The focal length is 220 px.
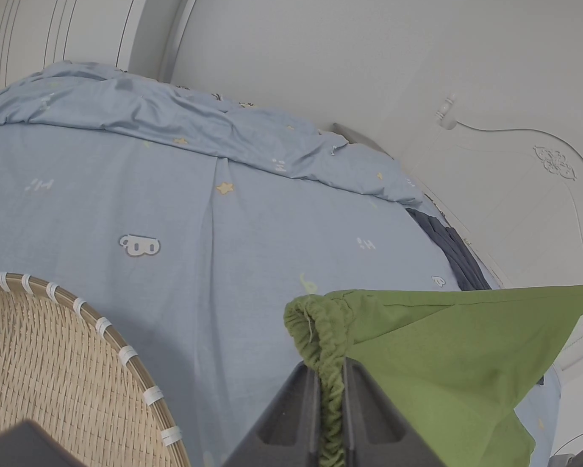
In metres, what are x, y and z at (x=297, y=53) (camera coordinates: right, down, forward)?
(-0.004, -1.120, 1.160)

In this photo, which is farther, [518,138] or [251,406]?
[518,138]

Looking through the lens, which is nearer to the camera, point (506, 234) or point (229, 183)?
point (229, 183)

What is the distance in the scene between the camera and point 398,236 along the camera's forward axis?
550 mm

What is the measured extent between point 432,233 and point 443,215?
0.39 m

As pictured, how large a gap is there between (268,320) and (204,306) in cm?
7.4

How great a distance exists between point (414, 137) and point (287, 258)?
1.41m

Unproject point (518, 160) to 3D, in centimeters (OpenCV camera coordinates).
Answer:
(97.4, -34.5, 62.6)

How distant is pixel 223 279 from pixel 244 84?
141.4 centimetres

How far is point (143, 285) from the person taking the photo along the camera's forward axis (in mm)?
218

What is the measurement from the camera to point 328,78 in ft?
4.25

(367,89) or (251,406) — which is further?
(367,89)

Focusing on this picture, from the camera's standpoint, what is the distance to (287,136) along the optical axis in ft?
1.96

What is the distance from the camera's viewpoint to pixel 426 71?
1169 millimetres

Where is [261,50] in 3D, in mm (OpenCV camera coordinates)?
(-219, -1094, 1120)

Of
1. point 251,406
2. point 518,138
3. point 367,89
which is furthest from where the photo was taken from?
point 367,89

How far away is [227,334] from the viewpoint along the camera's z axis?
217 mm

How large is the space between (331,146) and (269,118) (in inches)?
8.45

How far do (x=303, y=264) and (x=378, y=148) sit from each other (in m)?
1.51

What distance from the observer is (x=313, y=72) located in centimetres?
126.0

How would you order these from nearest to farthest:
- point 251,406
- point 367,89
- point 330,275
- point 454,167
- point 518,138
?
point 251,406
point 330,275
point 518,138
point 454,167
point 367,89

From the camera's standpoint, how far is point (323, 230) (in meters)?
0.43

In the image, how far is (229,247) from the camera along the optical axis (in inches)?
12.05
